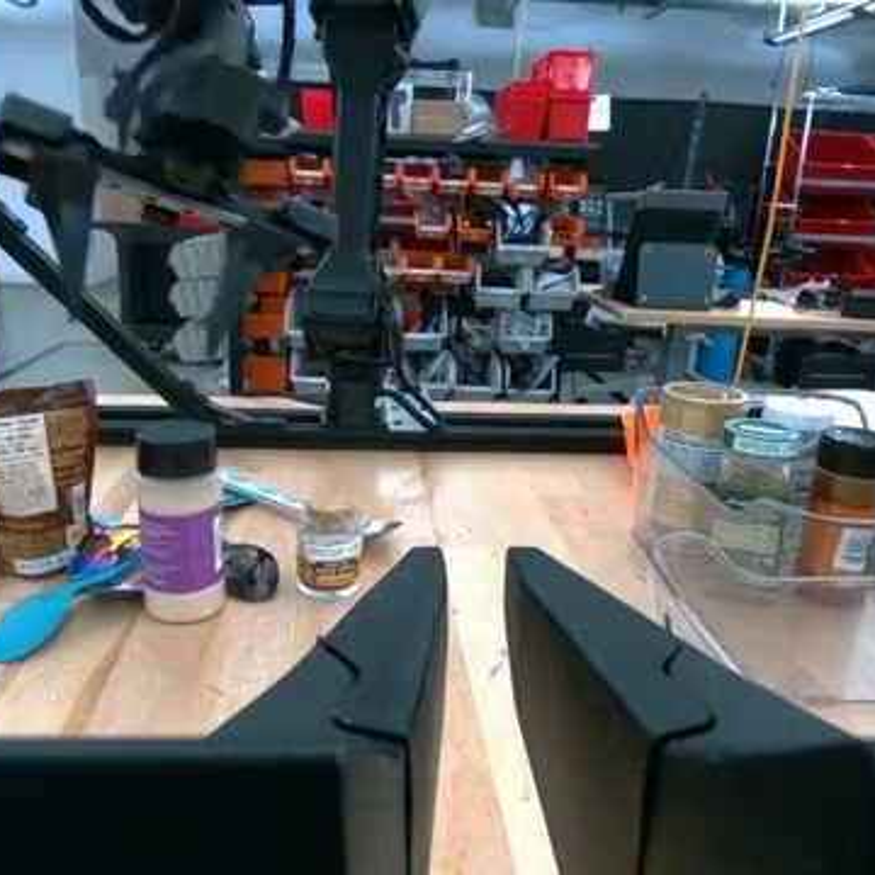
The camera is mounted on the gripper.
[request] Which direction, right or left, would a robot push the brown pouch @ 30,424 to get it to the jar @ 176,446?
[A] right
[B] left
[reply] [A] right
[request] Is the jar @ 176,446 too wide for a parallel gripper with a 20 mm stroke?
[A] Yes
[B] No
[reply] [A] Yes
